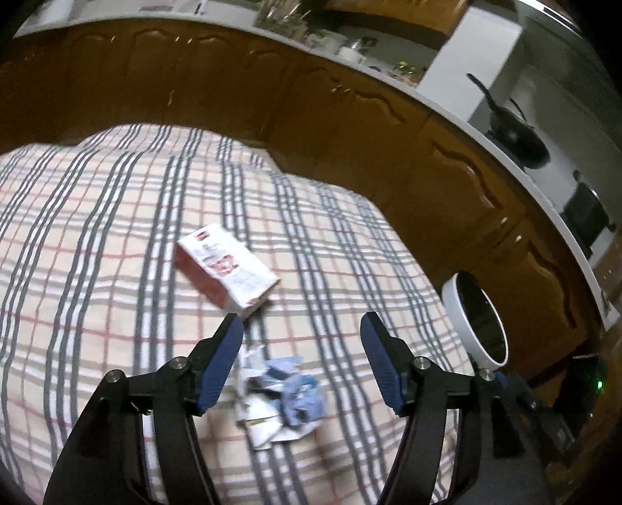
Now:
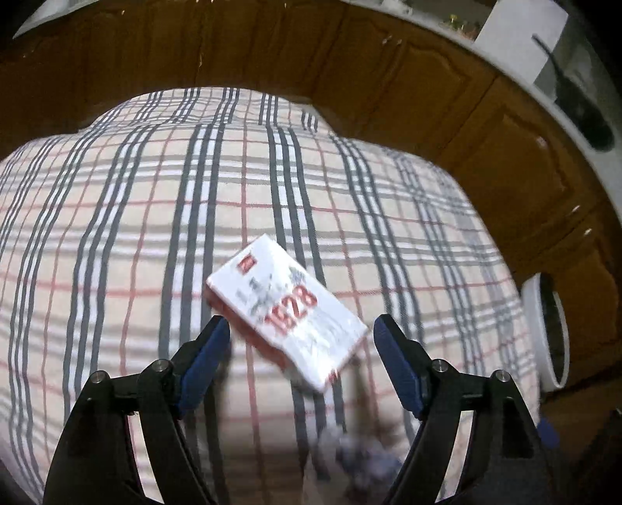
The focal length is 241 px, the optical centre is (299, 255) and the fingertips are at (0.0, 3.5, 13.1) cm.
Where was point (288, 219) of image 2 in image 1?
[231, 222]
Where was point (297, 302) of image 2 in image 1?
[232, 260]
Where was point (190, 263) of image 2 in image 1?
[164, 242]
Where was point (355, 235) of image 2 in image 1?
[278, 235]
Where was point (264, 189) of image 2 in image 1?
[216, 203]
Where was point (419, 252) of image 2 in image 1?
[330, 249]
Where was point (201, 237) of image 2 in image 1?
[172, 227]
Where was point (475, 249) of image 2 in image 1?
[386, 252]
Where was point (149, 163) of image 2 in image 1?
[137, 178]
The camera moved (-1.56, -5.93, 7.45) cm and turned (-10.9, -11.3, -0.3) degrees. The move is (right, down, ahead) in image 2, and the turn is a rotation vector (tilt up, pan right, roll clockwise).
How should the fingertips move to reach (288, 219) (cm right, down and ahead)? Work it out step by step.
In image 1: (231, 222)
Lens distortion: small
With the camera's turn undone = (231, 222) rotated by (10.9, 11.3, 0.3) degrees = (279, 175)
Parallax in y = 175 − 219 = -44 px
Pixels from centre = 175 − 255 = -80 px
Depth = (focal length × move down − pixels from centre × move ahead) / parallax = (241 × (-5.93) − (-80) × 7.45) / (-44) = (-1429.13 − (-596)) / (-44) = -833.13 / (-44) = 18.9 cm
Right of the camera = (x − centre x) × depth / focal length = (288 − 299) × 18.9 / 241 = -0.9 cm
Down from the camera = (y − centre y) × depth / focal length = (219 − 255) × 18.9 / 241 = -2.8 cm
From the fingertips = (right, down, depth) − fingertips = (-0.9, -2.8, 18.9) − (0.0, 3.5, 13.1) = (-0.9, -6.3, 5.8) cm
Would closing now pinch that exact spot? no
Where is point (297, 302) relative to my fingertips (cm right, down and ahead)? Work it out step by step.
In image 1: (232, 260)
Lens distortion: small
With the camera's turn undone = (232, 260) rotated by (10.9, 11.3, 0.3) degrees = (281, 214)
Parallax in y = 214 − 302 = -88 px
Pixels from centre = 214 − 255 = -41 px
Depth = (focal length × move down − pixels from centre × move ahead) / parallax = (241 × (-5.93) − (-41) × 7.45) / (-88) = (-1429.13 − (-305.45)) / (-88) = -1123.68 / (-88) = 12.8 cm
Right of the camera = (x − centre x) × depth / focal length = (297 − 299) × 12.8 / 241 = -0.1 cm
Down from the camera = (y − centre y) × depth / focal length = (302 − 255) × 12.8 / 241 = 2.5 cm
From the fingertips = (right, down, depth) − fingertips = (-0.1, 2.5, 12.8) − (0.0, 3.5, 13.1) = (-0.1, -1.0, -0.3) cm
Would closing now pinch that exact spot? maybe
